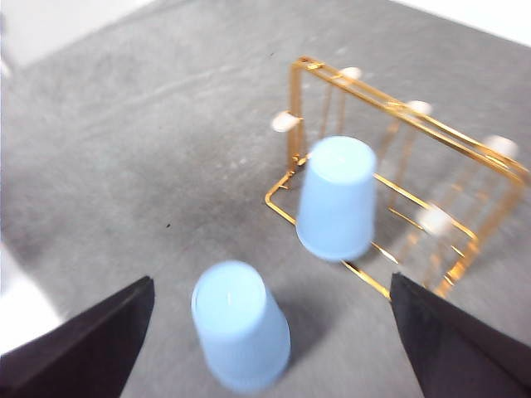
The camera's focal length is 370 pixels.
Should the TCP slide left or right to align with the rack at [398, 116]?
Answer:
Pretty sure it's right.
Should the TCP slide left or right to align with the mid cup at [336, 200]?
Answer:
Pretty sure it's right.
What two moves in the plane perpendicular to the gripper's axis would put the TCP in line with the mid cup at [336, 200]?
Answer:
Move 5.5cm right and 4.7cm down.
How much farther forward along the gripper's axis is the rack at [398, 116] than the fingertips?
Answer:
Estimated 21.8cm.
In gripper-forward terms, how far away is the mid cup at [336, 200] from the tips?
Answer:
Approx. 19.7cm.
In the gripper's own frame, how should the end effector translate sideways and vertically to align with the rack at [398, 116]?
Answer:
Go 10.7cm right and 2.1cm up.
